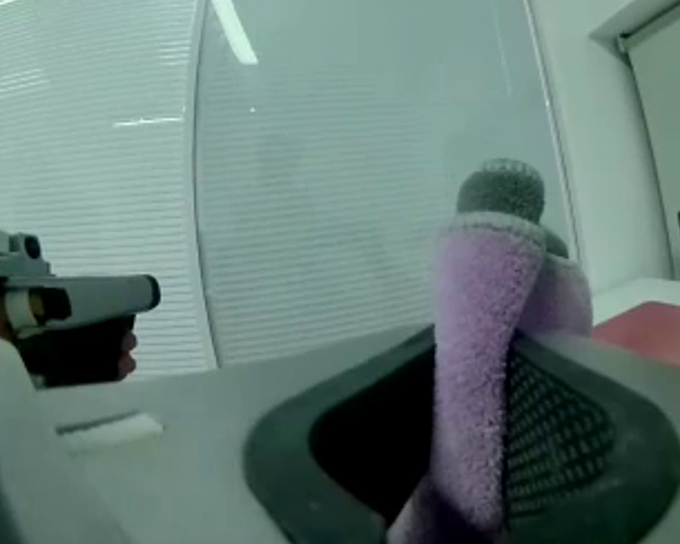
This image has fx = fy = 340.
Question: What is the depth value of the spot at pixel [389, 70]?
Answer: Roughly 1.00 m.

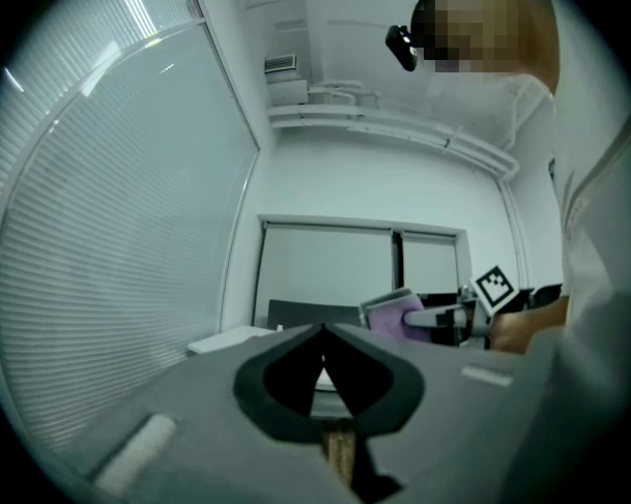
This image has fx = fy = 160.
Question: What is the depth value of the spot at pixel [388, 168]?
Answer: Roughly 1.65 m.

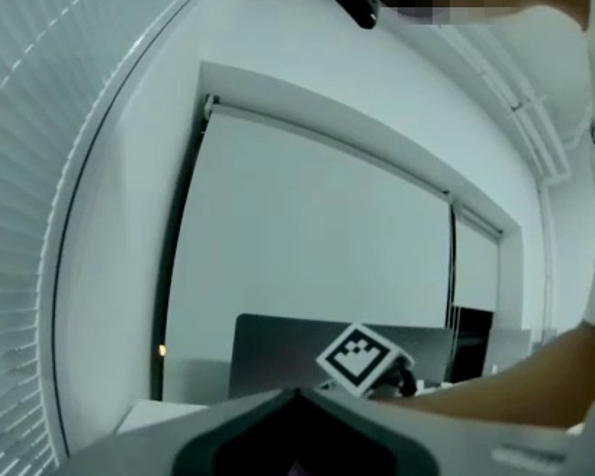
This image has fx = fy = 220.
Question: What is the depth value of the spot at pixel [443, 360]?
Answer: Roughly 0.68 m.

